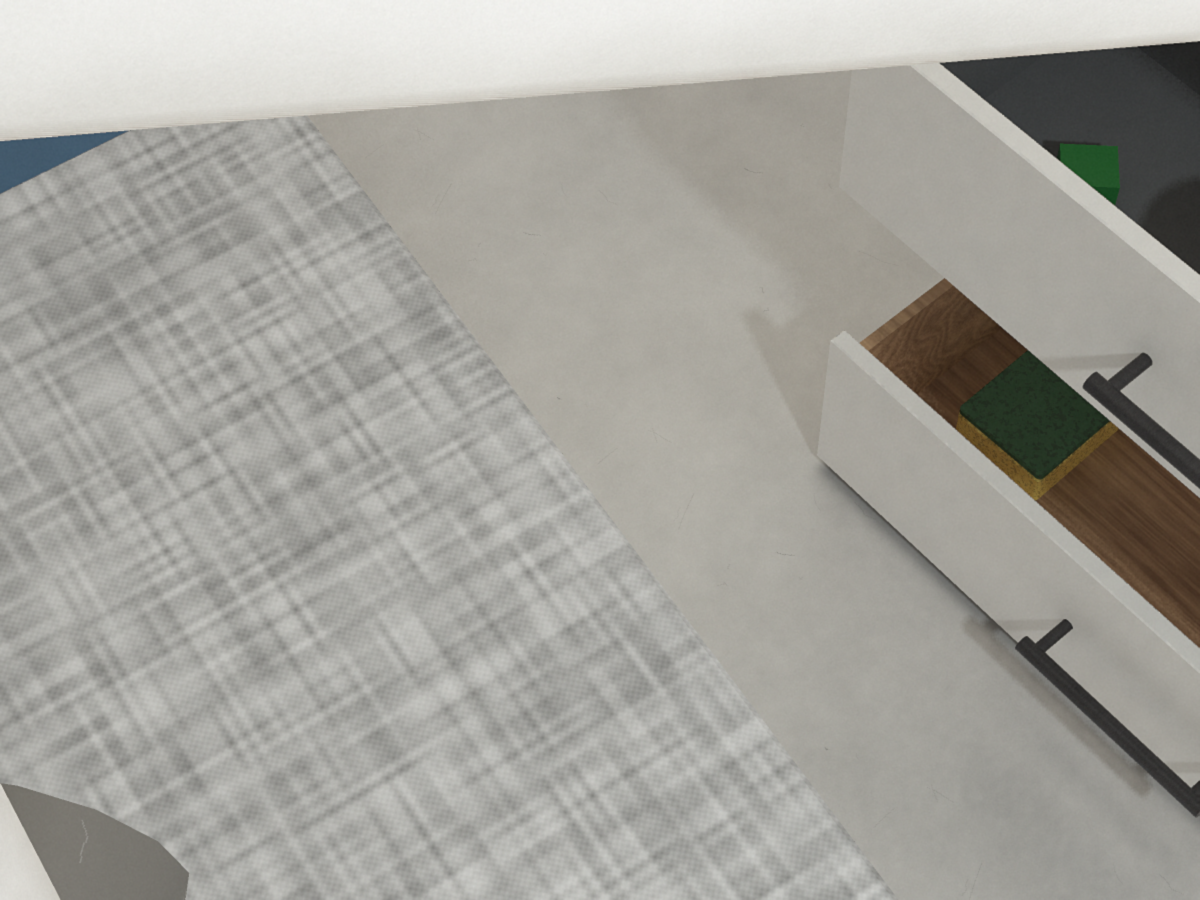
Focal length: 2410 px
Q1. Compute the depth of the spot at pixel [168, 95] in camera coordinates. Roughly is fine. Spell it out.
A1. Thirty centimetres

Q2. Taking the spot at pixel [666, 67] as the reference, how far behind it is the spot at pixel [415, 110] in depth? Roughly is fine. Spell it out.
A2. One hundred forty-two centimetres

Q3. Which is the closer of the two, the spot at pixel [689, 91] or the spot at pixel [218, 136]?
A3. The spot at pixel [218, 136]

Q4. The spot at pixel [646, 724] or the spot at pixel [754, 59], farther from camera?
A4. The spot at pixel [646, 724]

